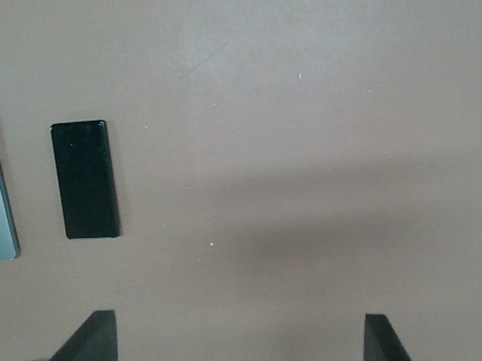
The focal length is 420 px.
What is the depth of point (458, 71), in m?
0.523
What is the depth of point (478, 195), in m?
0.549
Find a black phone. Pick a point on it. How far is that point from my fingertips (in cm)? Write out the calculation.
Where the fingertips would meet: pixel (244, 323), depth ≈ 16.4 cm
Black phone: pixel (79, 141), depth ≈ 54.4 cm
Forward = object depth − fingertip depth = 54.4 − 16.4 = 38.0 cm
Right of the fingertips ≈ -23.9 cm
Down from the fingertips ≈ -9.7 cm
Distance = √(forward² + right² + down²) = √(38.0² + (-23.9)² + (-9.7)²) = 45.9 cm
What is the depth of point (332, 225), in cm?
56.3
